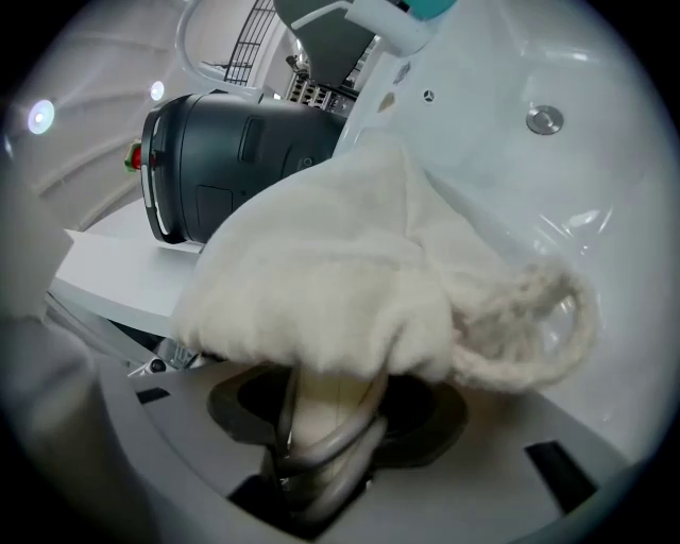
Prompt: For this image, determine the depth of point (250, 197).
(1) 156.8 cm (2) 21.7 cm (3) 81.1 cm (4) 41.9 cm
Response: 4

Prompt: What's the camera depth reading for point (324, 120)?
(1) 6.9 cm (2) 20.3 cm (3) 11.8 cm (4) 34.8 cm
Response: 4

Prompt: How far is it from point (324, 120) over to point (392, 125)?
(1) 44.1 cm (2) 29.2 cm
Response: 2

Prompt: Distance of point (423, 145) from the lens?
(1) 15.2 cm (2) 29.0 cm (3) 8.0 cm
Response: 1

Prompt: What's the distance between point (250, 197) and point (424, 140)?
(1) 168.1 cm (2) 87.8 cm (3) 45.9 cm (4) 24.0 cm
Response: 3

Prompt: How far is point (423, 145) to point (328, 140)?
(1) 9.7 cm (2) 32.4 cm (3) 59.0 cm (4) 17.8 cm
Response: 2

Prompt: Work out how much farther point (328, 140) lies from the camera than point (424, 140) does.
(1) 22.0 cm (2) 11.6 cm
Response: 1

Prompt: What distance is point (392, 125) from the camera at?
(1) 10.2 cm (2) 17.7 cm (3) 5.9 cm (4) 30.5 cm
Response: 2

